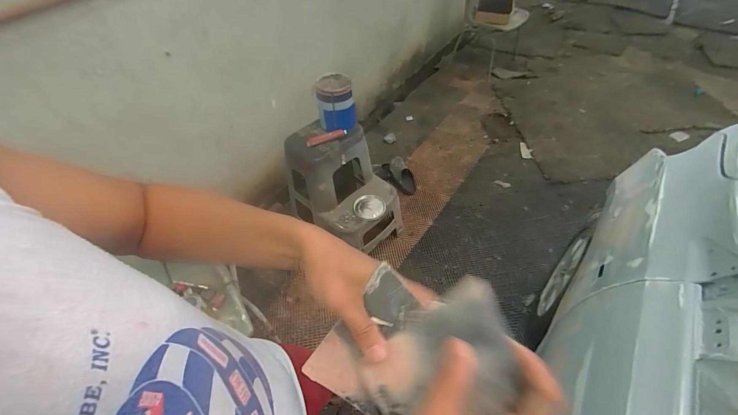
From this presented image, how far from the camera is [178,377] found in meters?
0.252

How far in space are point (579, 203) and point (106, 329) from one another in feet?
6.943

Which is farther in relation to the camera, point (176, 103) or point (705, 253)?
point (176, 103)

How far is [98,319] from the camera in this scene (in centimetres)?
20.8

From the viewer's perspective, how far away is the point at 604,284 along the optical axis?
2.489 feet

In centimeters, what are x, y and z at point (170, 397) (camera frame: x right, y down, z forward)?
(-15.3, 14.7, 24.2)

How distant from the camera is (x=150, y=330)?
23.9 centimetres

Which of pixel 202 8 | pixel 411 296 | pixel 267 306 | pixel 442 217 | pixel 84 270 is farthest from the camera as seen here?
pixel 442 217

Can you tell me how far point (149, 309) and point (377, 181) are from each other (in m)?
1.375

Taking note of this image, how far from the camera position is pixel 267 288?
159.9 centimetres

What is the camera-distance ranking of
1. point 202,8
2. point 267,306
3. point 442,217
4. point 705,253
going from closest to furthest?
point 705,253
point 202,8
point 267,306
point 442,217

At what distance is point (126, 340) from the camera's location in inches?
8.59

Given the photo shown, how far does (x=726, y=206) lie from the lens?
2.156ft

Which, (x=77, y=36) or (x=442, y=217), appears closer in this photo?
(x=77, y=36)

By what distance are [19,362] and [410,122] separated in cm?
240.9

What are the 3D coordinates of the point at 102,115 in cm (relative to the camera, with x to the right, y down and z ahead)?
(-93.5, -32.2, 110.0)

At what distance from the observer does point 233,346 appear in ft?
1.115

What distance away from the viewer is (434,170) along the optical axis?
2.070m

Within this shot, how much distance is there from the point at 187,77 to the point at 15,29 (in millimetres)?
473

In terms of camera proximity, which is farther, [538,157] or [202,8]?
[538,157]

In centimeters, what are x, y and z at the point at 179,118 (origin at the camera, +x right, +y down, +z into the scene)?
(-78.6, -37.0, 129.9)

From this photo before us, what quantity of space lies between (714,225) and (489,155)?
1.550m

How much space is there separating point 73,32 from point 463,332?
4.424ft
